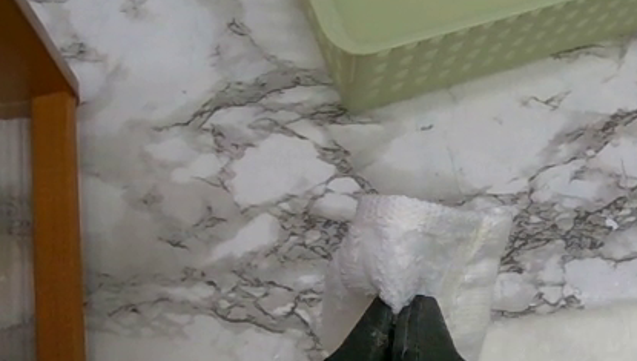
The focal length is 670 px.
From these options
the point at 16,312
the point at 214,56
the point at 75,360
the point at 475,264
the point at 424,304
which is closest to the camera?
the point at 424,304

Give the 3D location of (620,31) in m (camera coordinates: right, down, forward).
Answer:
(0.199, -0.099, 0.418)

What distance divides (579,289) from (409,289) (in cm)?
26.7

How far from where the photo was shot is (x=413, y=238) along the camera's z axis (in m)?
0.143

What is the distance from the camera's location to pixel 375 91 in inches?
14.90

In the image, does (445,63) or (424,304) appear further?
(445,63)

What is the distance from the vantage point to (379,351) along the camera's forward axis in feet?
0.350

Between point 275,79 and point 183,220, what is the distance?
10.0 centimetres

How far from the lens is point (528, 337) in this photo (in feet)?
1.158

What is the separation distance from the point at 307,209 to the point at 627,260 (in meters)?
0.193

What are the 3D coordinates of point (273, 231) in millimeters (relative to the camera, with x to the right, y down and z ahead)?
(-23, 29, 378)

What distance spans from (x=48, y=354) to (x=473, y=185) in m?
0.239

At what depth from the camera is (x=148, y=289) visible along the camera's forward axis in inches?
14.40

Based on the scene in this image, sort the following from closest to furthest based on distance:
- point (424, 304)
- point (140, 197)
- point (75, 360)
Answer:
point (424, 304), point (75, 360), point (140, 197)

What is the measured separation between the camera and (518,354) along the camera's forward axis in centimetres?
34.9

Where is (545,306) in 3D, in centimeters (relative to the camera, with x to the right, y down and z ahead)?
(13.1, 7.2, 36.4)

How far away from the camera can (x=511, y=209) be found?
385 millimetres

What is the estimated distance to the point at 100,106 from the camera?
0.403m

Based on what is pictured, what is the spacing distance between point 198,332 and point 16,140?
0.471ft

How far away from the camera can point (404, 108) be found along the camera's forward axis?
1.336 ft

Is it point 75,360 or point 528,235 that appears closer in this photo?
point 75,360

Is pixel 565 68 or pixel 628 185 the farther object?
pixel 565 68

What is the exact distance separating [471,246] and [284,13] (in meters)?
0.306
